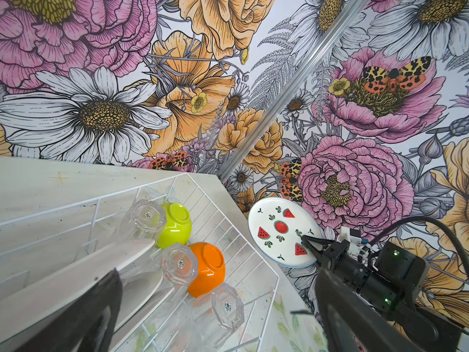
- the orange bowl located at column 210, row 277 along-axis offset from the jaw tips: 19.5 cm
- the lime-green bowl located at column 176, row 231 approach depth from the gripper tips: 26.3 cm
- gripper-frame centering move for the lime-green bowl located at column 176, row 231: 8.7 cm to the left, 21.3 cm down
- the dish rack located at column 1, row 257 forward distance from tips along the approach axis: 14.4 cm
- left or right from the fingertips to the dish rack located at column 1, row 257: left
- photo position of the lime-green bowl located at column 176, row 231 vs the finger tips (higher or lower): higher
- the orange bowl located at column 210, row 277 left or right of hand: left
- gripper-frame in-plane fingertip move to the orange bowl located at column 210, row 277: 1.5 cm to the left, 26.1 cm down
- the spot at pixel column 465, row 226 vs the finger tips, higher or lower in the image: higher
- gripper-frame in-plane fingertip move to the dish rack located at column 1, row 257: 31.3 cm to the left, 14.7 cm down
